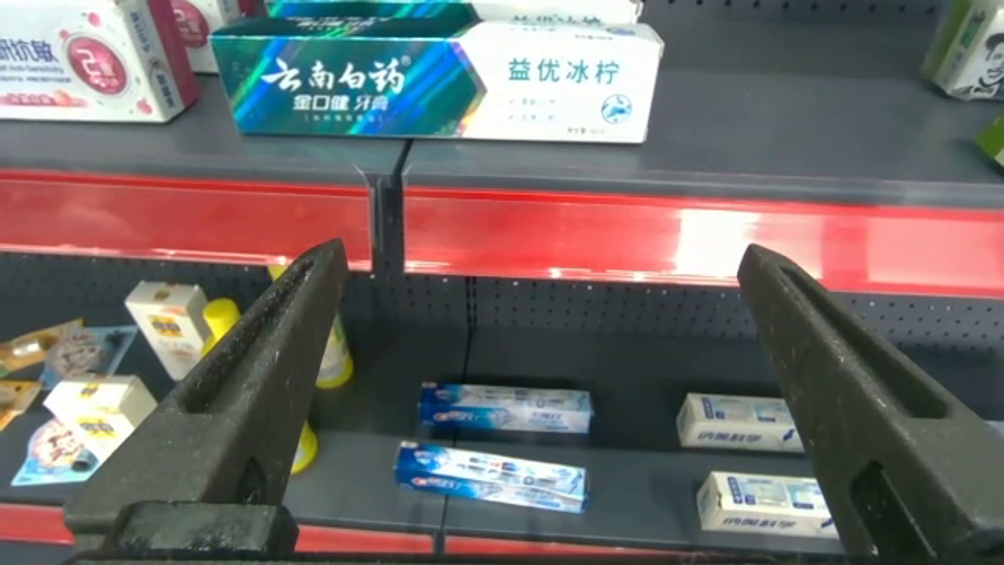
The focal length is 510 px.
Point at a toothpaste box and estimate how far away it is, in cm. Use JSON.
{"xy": [436, 470], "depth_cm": 52.5}
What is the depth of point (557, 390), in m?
0.656
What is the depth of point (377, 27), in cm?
25.3
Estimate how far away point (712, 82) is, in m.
0.329
